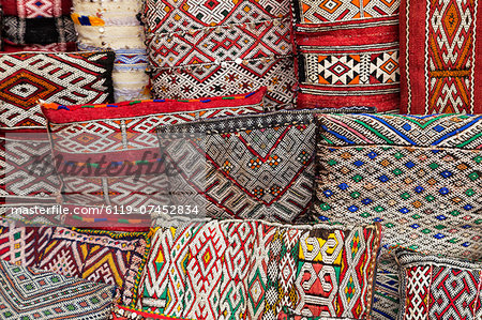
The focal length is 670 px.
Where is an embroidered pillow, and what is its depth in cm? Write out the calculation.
Position in the image: (124, 147)
Edges: (58, 170), (264, 93)
Apparent size = sqrt((264 - 58)**2 + (170 - 93)**2) = 220 px
Actual size ~ 56.0 cm
Depth = focal length * actual size / apparent size = 670 * 56.0 / 220 = 170.5 cm
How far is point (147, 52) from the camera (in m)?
1.889
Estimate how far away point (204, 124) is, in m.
1.611
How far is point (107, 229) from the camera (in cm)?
175.4
